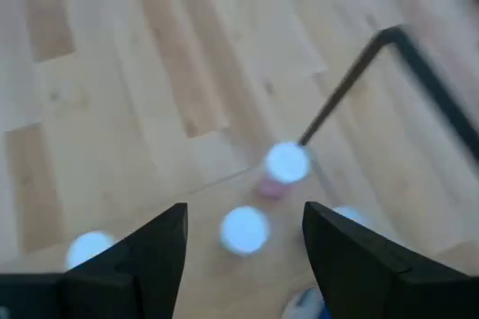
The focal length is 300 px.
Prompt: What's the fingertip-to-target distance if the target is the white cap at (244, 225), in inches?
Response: Estimated at 2.5 in.

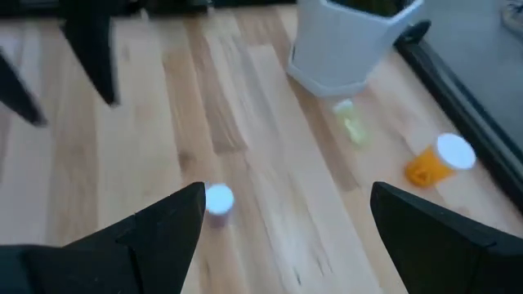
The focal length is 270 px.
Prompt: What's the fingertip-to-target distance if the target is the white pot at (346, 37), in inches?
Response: Estimated at 10.1 in.

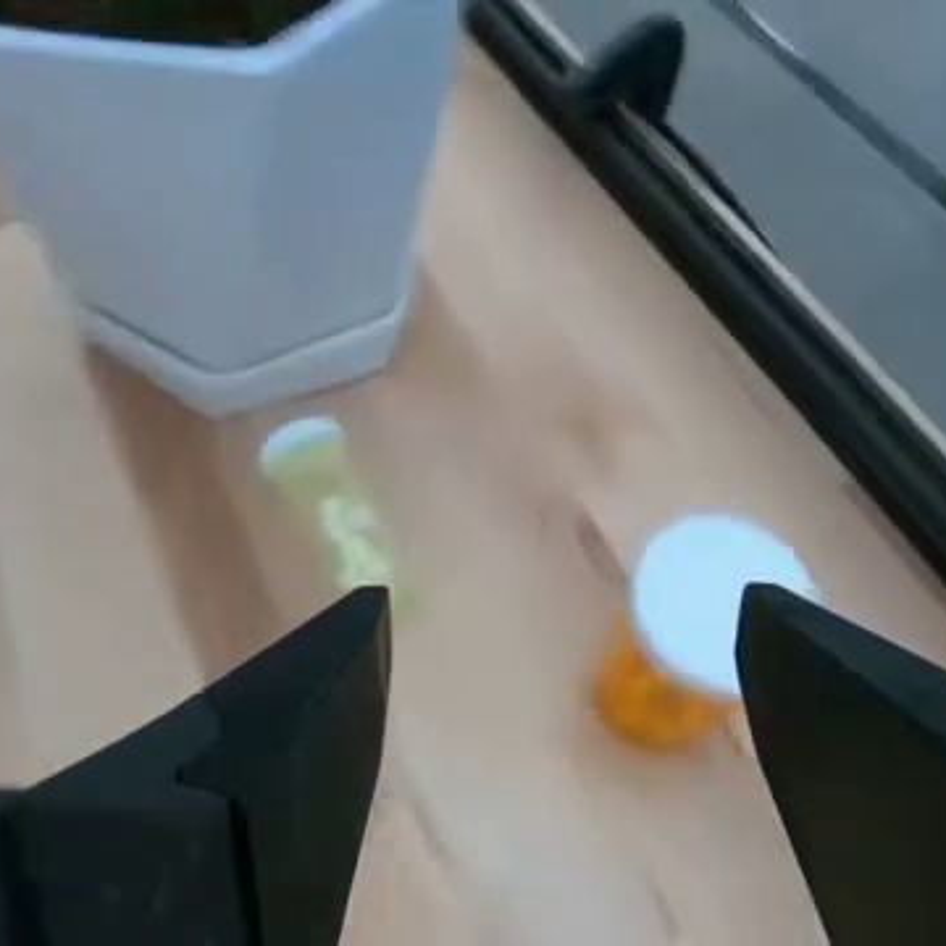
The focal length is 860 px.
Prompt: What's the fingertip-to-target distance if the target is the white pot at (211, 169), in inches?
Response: Estimated at 6.2 in.

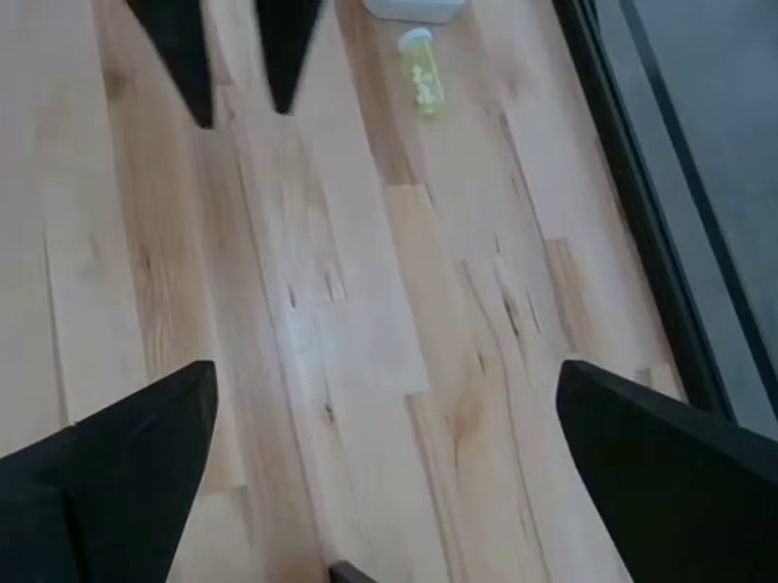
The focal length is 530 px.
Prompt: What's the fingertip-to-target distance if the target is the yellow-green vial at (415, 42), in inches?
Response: Estimated at 14.9 in.

